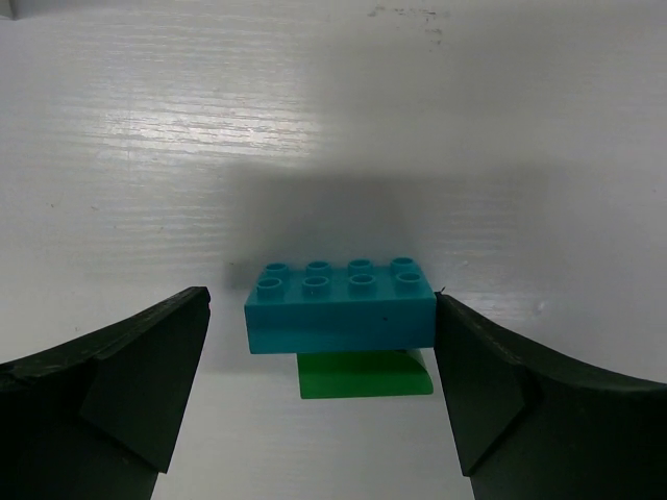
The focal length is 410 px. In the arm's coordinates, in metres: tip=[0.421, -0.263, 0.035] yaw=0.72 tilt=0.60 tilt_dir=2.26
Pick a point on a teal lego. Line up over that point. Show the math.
Teal lego: pixel (360, 306)
Going straight down, the gripper lands at: (316, 299)
Error right in the image ≈ 0.015 m
Error up in the image ≈ 0.004 m
Image right, in the arm's axes = (cos(yaw), sin(yaw)) = (cos(0.72), sin(0.72)) = (0.752, 0.659)
Image up, in the arm's axes = (-sin(yaw), cos(yaw)) = (-0.659, 0.752)
Move = error right * image right + error up * image up = 0.015 * (0.752, 0.659) + 0.004 * (-0.659, 0.752) = (0.009, 0.013) m
Target = tip + move = (0.421, -0.263) + (0.009, 0.013) = (0.430, -0.250) m
Length of the move = sqrt(0.009^2 + 0.013^2) = 0.016 m
Lined up before moving (within 0.02 m)? 0.016 < 0.02, so yes
